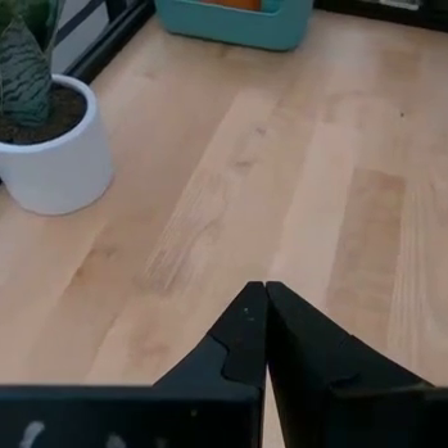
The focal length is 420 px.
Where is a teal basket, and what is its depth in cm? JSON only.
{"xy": [270, 30], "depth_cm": 47.9}
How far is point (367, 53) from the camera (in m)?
0.50
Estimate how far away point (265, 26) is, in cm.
47.6
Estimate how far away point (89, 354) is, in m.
0.28
